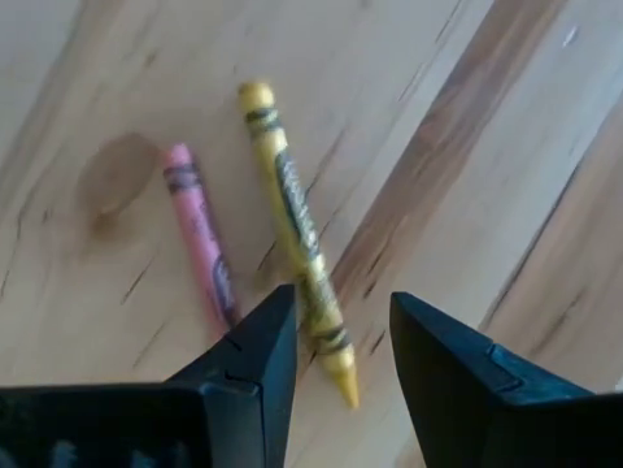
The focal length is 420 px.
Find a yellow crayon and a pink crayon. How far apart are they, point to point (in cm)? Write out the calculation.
Yellow crayon: at (293, 221), depth ≈ 11.8 cm
Pink crayon: at (181, 173), depth ≈ 11.7 cm
Gap across the image ≈ 3.4 cm
Depth gap = 11.8 - 11.7 = 0.1 cm
Distance = √(gap across the image² + depth gap²) = √(3.4² + 0.1²) = 3.4 cm
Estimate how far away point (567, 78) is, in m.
0.120
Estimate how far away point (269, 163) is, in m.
0.118
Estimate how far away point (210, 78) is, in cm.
11.8
